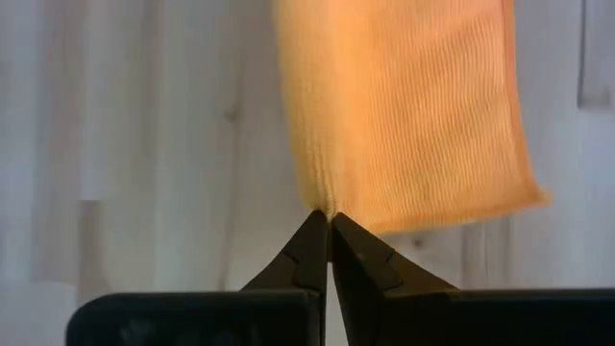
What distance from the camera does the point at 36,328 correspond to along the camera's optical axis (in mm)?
173

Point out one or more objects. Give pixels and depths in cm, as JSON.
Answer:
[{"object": "orange towel", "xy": [404, 114], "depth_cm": 16.0}]

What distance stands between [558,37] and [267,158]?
0.164m

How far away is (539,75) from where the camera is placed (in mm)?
161

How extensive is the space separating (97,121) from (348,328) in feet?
0.556

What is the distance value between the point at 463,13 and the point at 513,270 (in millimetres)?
135

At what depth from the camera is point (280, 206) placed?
167 mm

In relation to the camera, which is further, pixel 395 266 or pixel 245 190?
pixel 245 190

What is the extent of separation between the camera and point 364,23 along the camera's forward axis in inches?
6.19

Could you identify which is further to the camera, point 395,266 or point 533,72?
point 533,72

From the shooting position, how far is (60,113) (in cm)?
17.3

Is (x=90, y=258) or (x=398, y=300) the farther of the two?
(x=90, y=258)

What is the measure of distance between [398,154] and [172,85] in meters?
0.126

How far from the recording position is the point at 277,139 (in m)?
0.168

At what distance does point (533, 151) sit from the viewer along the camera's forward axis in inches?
6.36

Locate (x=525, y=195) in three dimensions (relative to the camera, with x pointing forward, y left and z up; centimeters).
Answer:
(16.1, -11.3, -1.2)

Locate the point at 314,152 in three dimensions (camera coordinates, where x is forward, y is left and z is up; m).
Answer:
(0.115, -0.003, 0.007)

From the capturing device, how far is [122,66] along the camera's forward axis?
171 mm
